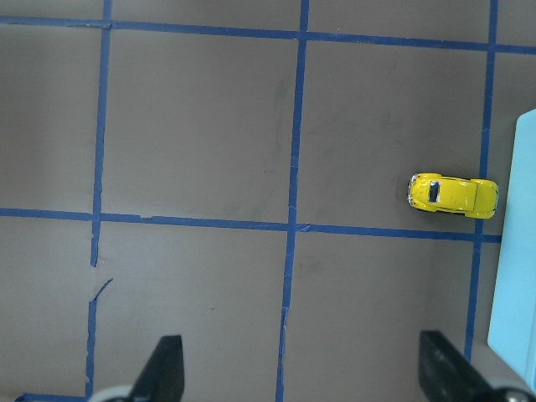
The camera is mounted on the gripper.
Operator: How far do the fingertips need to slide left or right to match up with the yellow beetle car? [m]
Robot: Estimate: 0.179 m to the right.
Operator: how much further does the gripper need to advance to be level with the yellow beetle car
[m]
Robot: Roughly 0.302 m ahead of the tips.
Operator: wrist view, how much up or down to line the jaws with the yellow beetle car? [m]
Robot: Looks like 0.041 m up.
